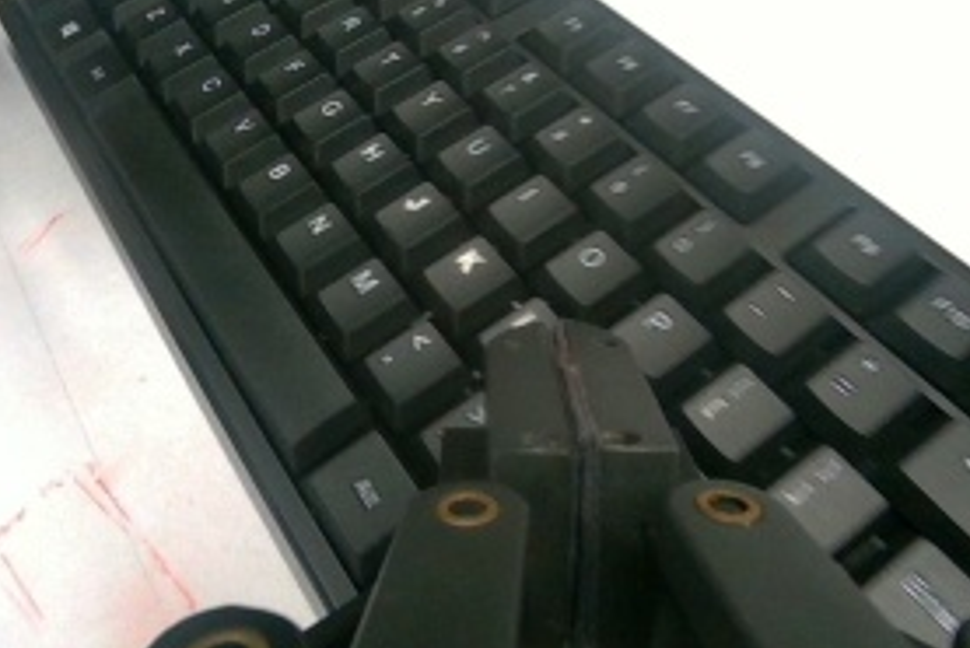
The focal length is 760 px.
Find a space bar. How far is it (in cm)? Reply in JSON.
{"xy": [288, 383], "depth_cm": 14.2}
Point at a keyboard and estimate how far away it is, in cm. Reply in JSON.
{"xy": [407, 162], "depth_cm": 16.4}
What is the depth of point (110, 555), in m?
0.148
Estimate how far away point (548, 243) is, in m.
0.150
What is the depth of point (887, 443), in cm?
12.2
